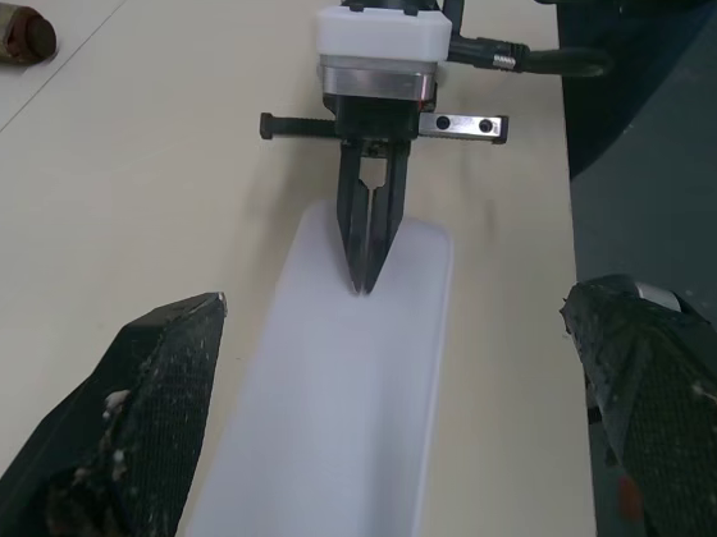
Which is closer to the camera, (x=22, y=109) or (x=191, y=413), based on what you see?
(x=191, y=413)

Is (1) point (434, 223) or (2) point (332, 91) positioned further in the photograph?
(1) point (434, 223)

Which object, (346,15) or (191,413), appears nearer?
(191,413)

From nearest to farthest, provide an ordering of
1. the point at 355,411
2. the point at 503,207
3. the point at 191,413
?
the point at 191,413
the point at 355,411
the point at 503,207

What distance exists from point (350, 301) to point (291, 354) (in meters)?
0.04

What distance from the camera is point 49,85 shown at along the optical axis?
34.4 cm

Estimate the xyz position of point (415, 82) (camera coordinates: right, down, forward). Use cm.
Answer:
(2.2, -7.2, 19.4)

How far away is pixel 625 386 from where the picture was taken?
8.0 cm

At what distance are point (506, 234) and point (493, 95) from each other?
0.13 m

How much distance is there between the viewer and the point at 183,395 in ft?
0.25

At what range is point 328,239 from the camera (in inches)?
11.22

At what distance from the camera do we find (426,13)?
199mm

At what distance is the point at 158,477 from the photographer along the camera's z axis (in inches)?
2.63

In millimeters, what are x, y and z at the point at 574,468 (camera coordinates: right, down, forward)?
(99, 92, 230)

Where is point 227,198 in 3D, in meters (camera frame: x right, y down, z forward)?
(-0.077, -0.041, 0.295)

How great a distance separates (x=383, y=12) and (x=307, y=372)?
0.528 ft

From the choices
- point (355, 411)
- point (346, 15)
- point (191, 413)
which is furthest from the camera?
point (355, 411)

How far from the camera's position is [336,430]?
0.756 ft

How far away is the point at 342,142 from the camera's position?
0.24 m

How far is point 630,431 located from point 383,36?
0.515 ft

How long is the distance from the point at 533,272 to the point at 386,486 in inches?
5.76

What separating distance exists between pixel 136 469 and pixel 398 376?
192 mm

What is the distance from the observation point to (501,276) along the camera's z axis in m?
0.29
